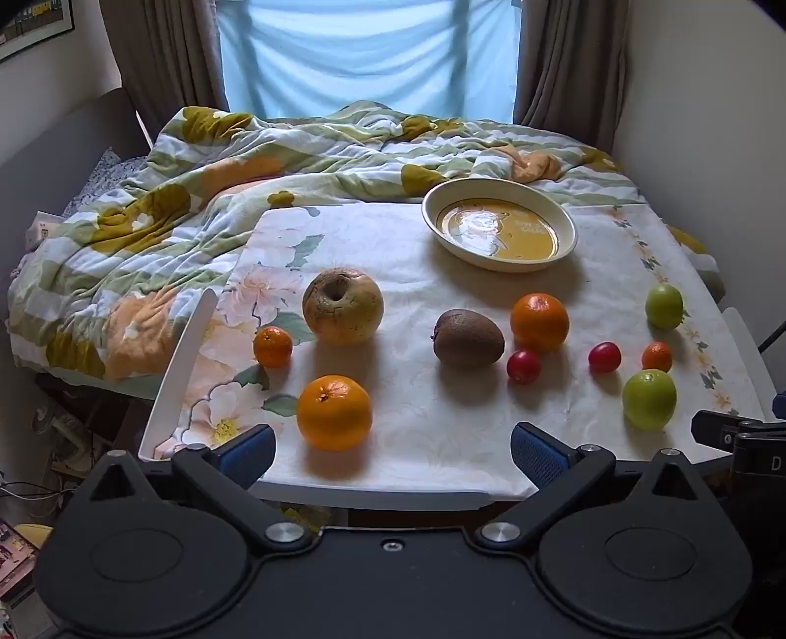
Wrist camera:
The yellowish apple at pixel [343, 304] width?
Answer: About 6.9 cm across.
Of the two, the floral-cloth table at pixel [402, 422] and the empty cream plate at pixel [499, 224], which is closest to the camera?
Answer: The floral-cloth table is closer.
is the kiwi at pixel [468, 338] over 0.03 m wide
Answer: yes
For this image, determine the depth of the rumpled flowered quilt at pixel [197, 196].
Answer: About 83.9 cm from the camera.
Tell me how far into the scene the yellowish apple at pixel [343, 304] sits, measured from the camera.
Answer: It's 29.3 cm away.
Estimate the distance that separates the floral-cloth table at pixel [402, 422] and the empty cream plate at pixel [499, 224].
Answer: Just about 29.8 cm.
